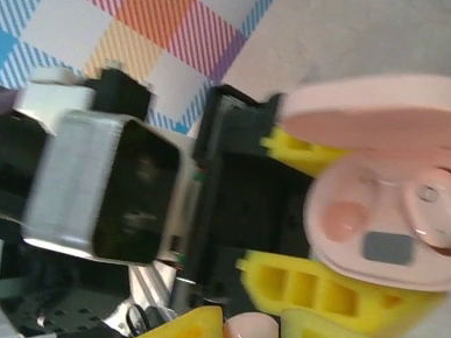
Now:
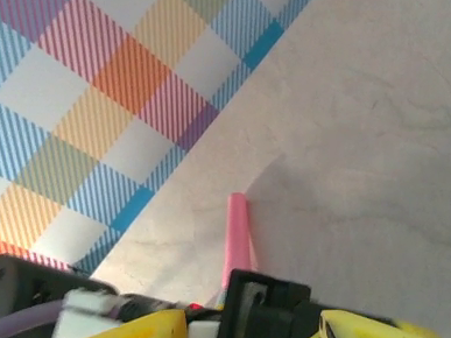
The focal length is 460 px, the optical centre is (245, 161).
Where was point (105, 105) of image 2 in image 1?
[132, 39]
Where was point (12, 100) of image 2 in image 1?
[38, 40]
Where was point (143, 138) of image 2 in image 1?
[175, 72]
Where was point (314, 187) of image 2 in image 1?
hidden
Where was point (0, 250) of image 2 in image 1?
hidden
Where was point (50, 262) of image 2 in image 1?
hidden
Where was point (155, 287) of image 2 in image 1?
hidden
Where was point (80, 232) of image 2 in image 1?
hidden
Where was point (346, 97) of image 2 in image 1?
out of view
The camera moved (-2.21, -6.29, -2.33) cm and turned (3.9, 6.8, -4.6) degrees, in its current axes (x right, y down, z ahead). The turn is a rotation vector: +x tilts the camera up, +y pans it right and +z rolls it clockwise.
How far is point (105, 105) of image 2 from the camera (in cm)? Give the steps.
In image 1: (132, 39)
Lens distortion: small
With the camera's turn undone = (132, 39) rotated by (-3.9, -6.8, 4.6) degrees = (84, 57)
Parallax in y = 57 - 105 = -48 px
Pixels from centre = 57 - 161 = -104 px
Depth = (focal length * move down - pixels from centre * move ahead) / parallax = (460 * (-6.29) - (-104) * (-2.33)) / (-48) = (-2893.4 - 242.32) / (-48) = -3135.72 / (-48) = 65.3 cm
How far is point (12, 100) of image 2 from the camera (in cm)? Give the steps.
In image 1: (38, 40)
Lens distortion: small
With the camera's turn undone = (38, 40) rotated by (-3.9, -6.8, 4.6) degrees = (-17, 47)
Parallax in y = 47 - 100 = -53 px
Pixels from centre = 47 - 161 = -114 px
Depth = (focal length * move down - pixels from centre * move ahead) / parallax = (460 * (-6.29) - (-114) * (-2.33)) / (-53) = (-2893.4 - 265.62) / (-53) = -3159.02 / (-53) = 59.6 cm
